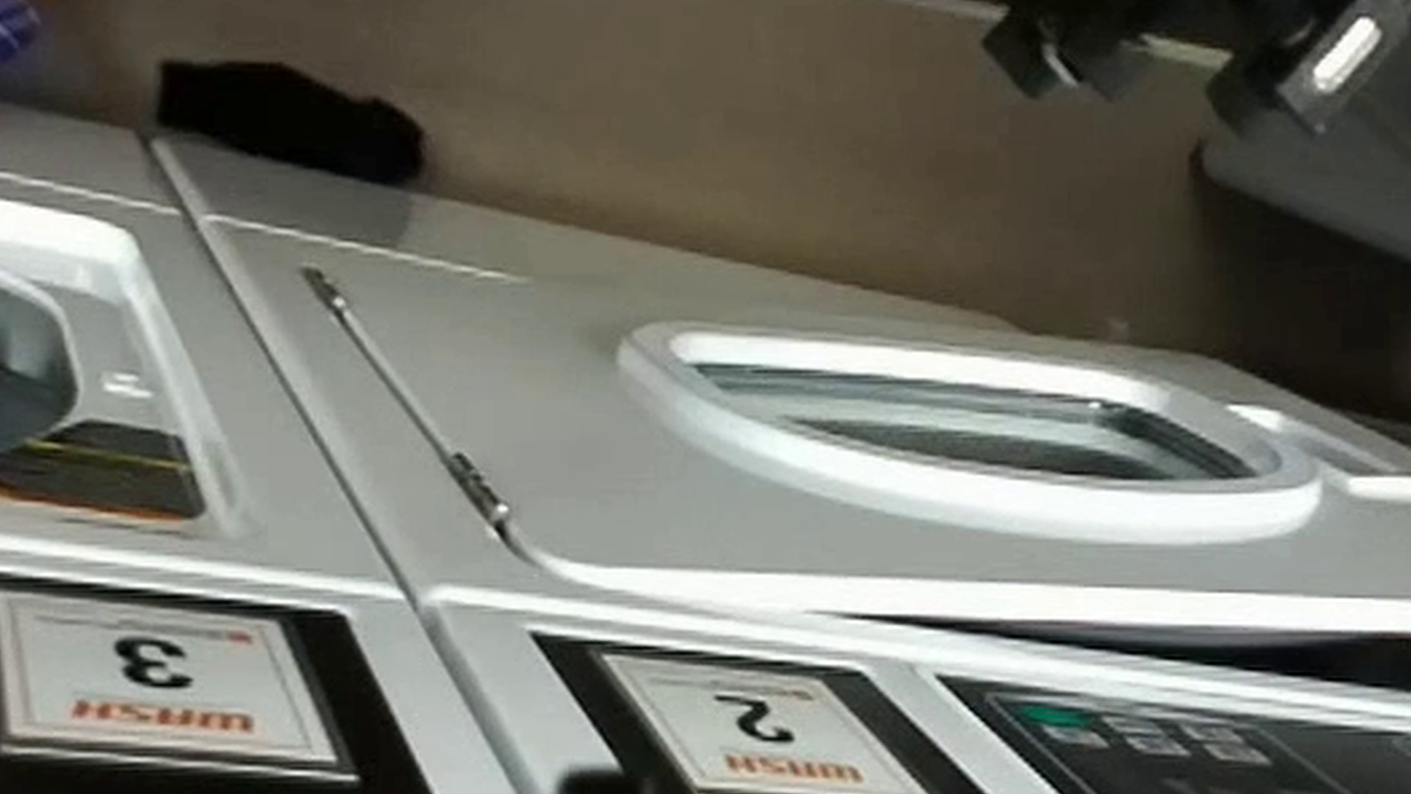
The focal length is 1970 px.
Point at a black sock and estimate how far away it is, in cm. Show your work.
Location: (293, 116)
Edges: (160, 85), (424, 147)
Size in the image = sqrt((424 - 160)**2 + (147 - 85)**2) = 271 px
Actual size ~ 17.8 cm
Depth = focal length * actual size / size in the image = 1970 * 17.8 / 271 = 129.4 cm
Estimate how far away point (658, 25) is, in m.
1.404
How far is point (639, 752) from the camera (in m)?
0.544
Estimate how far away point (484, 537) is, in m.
0.678
